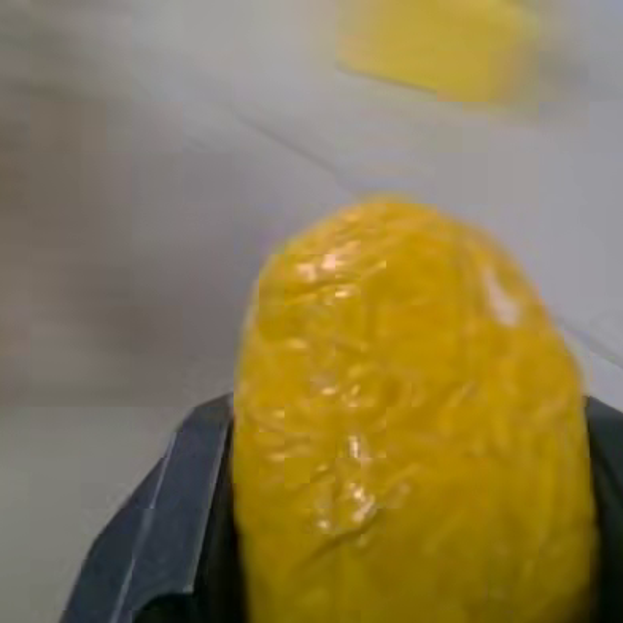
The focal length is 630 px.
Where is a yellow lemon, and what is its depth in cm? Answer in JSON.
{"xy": [418, 523], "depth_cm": 5.7}
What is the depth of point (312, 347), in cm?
6.6
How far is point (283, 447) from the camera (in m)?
0.06
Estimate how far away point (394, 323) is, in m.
0.07
